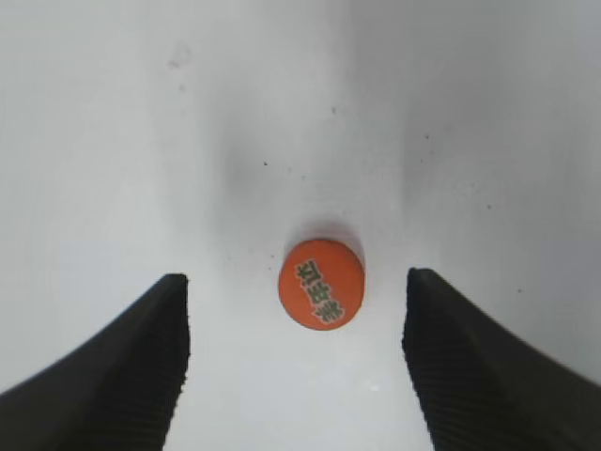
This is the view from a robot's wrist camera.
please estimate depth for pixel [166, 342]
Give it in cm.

10.1 cm

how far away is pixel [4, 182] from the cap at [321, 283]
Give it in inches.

4.6 in

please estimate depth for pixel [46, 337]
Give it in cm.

17.1 cm

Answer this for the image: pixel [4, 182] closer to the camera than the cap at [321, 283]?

no

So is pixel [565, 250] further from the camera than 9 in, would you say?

no

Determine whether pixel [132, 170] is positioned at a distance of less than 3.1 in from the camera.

no

